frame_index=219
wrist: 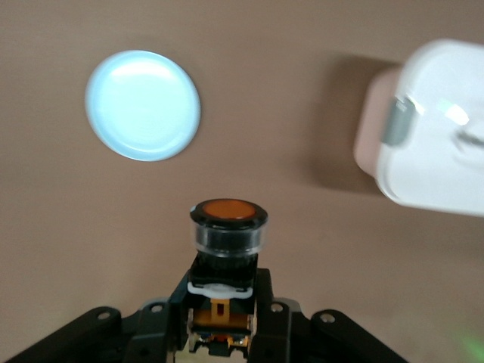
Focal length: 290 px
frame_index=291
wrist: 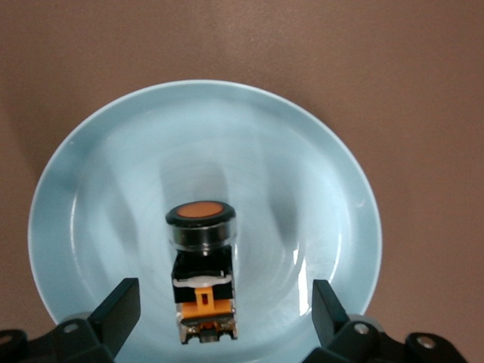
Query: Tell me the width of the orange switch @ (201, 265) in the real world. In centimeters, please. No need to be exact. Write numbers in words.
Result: three centimetres
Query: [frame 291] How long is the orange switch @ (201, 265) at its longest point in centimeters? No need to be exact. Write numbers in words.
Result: seven centimetres
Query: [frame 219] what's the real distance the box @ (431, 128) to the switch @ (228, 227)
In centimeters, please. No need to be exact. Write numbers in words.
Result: forty-three centimetres
